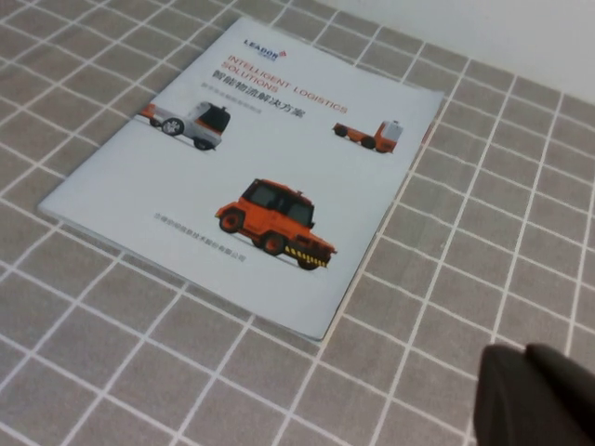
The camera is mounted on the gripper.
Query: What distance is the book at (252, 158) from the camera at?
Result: That's 45.1 cm.
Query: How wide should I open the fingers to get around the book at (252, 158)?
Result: Approximately 21.6 cm.
